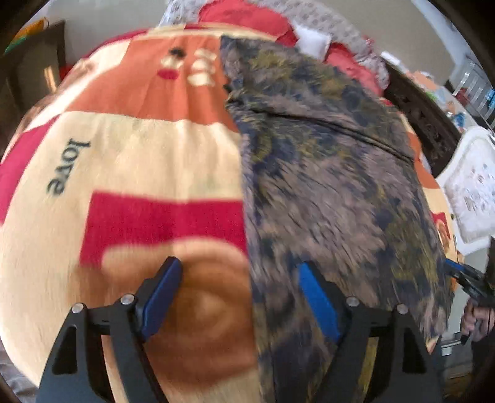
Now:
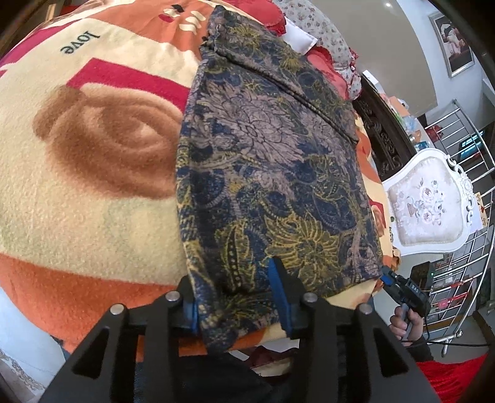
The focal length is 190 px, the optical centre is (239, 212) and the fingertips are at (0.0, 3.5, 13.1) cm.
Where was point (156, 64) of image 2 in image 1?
[182, 174]
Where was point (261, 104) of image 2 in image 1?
[326, 176]
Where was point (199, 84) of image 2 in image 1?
[253, 196]
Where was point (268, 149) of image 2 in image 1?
[348, 251]
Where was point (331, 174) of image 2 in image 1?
[407, 236]
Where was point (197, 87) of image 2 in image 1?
[252, 202]
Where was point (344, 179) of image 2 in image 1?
[417, 228]
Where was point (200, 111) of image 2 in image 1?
[268, 248]
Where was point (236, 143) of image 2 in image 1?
[317, 269]
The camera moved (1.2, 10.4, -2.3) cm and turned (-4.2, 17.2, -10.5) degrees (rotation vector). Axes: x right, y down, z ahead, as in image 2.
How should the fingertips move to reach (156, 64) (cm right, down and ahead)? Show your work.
Same point in image 1: (182, 174)
Lens distortion: too large to triangulate
Depth: about 14.1 cm
Right of the camera: about -8.7 cm
Down from the camera: about -15.5 cm
From the fingertips = (right, down, depth) - fingertips = (-8.7, -15.5, 14.1) - (0.0, 3.5, 13.1) = (-8.7, -19.0, 1.0) cm
Between the fingers? no
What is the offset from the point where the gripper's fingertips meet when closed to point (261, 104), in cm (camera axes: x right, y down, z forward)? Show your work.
Same point in image 1: (326, 176)
Lens distortion: too large to triangulate
Depth: about 21.8 cm
Right of the camera: about 2.8 cm
Down from the camera: about -14.1 cm
From the fingertips = (right, down, depth) - fingertips = (2.8, -14.1, 21.8) - (0.0, 3.5, 13.1) = (2.8, -17.6, 8.7) cm
Between the fingers? no
